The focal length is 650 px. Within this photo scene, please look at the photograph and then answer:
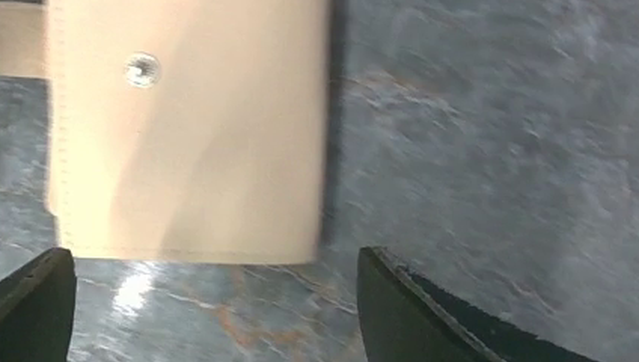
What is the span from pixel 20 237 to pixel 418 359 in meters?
0.147

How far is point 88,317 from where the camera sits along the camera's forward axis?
0.198 metres

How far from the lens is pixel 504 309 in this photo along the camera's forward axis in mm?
176

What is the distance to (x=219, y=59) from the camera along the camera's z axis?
168 millimetres

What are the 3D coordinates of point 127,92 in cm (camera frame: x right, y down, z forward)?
(-5.2, -2.4, 17.0)

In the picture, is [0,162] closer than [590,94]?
No

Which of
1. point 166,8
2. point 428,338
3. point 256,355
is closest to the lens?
point 428,338

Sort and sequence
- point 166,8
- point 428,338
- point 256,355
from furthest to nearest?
1. point 256,355
2. point 166,8
3. point 428,338

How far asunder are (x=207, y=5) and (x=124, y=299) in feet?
0.305

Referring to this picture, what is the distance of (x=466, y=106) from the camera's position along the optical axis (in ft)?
0.572

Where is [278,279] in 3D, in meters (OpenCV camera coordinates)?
(-0.012, 0.028, 0.186)

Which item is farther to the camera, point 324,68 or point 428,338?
point 324,68

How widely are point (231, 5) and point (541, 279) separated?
10.5 centimetres

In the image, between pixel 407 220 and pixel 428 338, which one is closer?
pixel 428 338

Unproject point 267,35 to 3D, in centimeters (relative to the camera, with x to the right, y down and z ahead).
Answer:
(-1.4, -3.7, 16.7)

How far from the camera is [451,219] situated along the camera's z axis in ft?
0.580

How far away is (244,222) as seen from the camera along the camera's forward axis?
6.95 inches

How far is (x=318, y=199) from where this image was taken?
0.179 m

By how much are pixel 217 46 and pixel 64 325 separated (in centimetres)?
8.0

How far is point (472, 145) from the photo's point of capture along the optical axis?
0.175 metres

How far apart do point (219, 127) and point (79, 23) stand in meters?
0.047

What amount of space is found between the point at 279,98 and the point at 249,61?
1.3 centimetres

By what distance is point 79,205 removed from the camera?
0.177 meters
